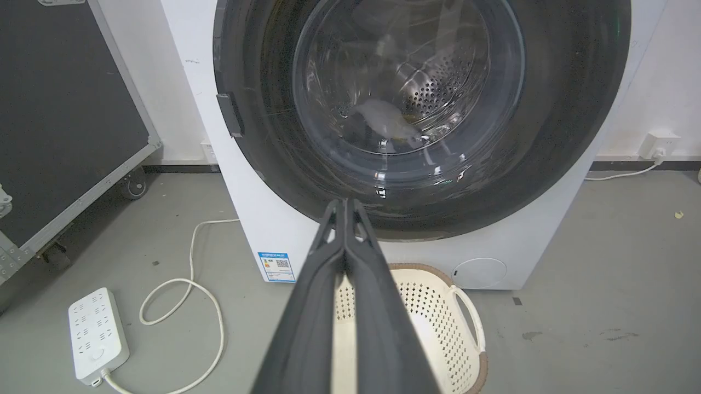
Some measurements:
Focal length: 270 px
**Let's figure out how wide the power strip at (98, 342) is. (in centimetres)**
11.7 centimetres.

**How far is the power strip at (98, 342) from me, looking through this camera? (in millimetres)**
570 millimetres.

